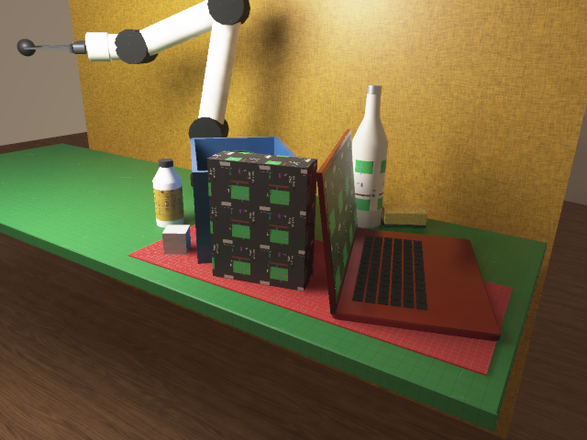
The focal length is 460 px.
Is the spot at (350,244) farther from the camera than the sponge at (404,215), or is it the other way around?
the sponge at (404,215)
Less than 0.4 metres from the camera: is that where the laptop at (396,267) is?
no
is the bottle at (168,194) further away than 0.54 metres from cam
yes
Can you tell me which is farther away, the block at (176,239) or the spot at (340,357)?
the block at (176,239)
